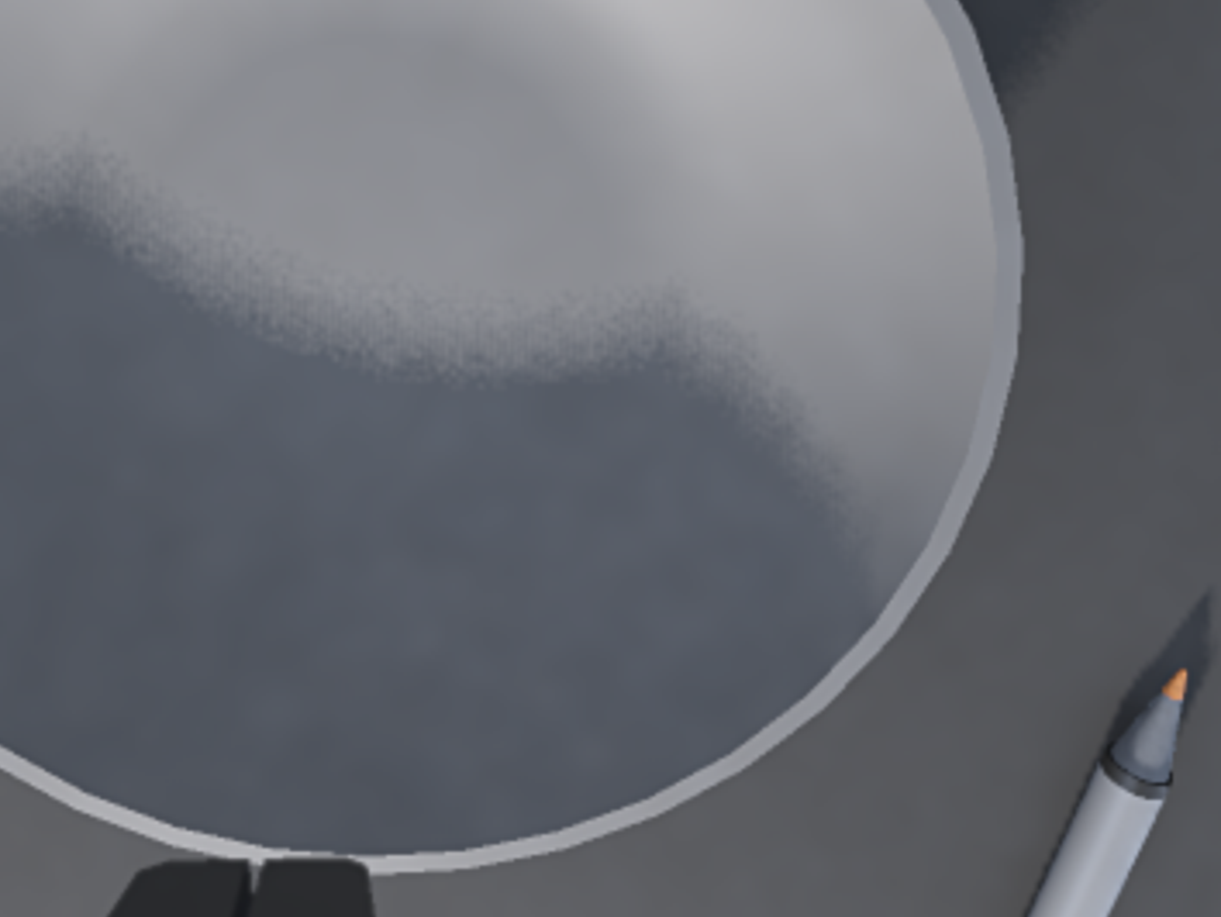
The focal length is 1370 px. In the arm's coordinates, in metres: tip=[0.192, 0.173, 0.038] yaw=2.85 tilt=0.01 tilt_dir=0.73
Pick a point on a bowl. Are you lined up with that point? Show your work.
Bowl: pixel (356, 249)
Spot straight below the gripper: (377, 312)
Error right in the picture ≈ -0.003 m
Error up in the picture ≈ 0.009 m
Picture right, in the arm's axes = (cos(yaw), sin(yaw)) = (cos(2.85), sin(2.85)) = (-0.958, 0.287)
Picture up, in the arm's axes = (-sin(yaw), cos(yaw)) = (-0.287, -0.958)
Move = error right × picture right + error up × picture up = -0.003 × (-0.958, 0.287) + 0.009 × (-0.287, -0.958) = (0.000, -0.009) m
Target = tip + move = (0.192, 0.173) + (0.000, -0.009) = (0.192, 0.164) m
Length of the move = √(0.000² + (-0.009)²) = 0.009 m
Lined up (within 0.02 m)? 0.009 < 0.02, so yes
